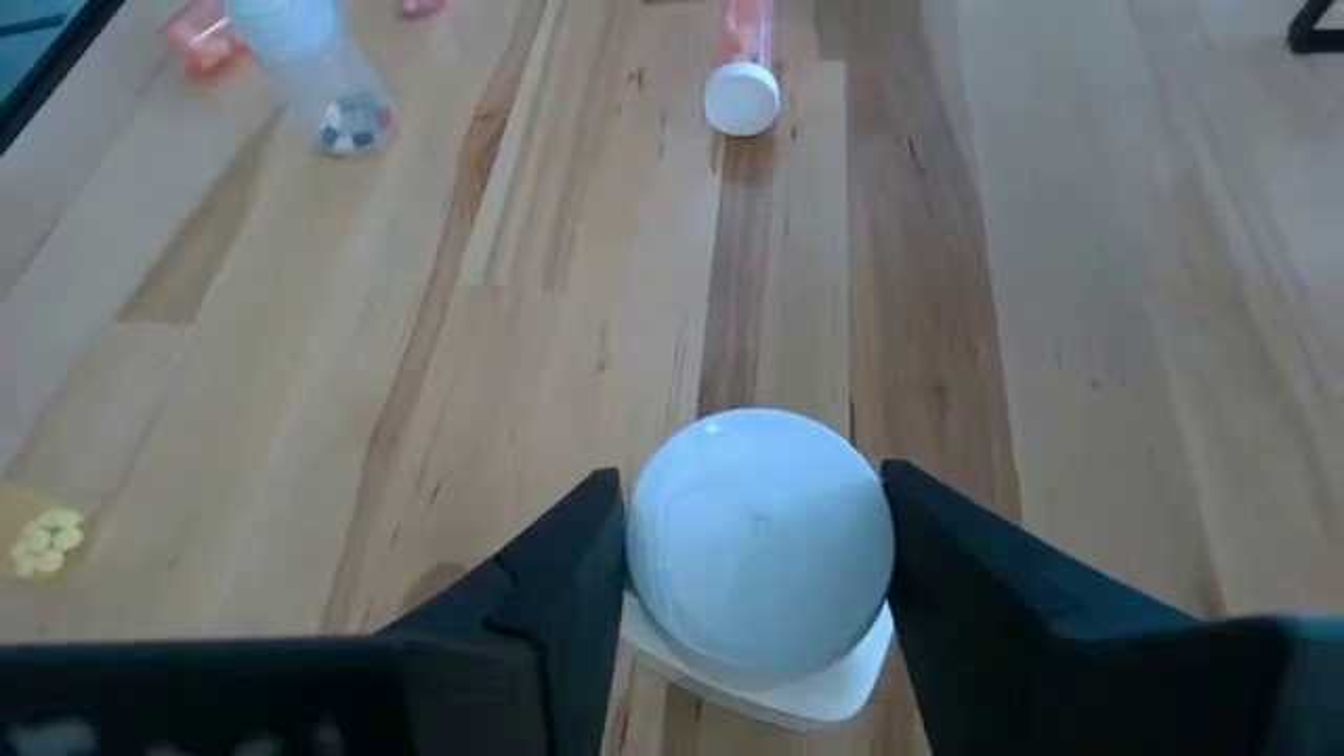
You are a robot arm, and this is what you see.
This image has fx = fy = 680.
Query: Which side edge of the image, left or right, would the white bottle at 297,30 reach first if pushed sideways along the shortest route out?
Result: Left.
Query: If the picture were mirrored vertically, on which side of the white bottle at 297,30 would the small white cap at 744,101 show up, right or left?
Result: Right.
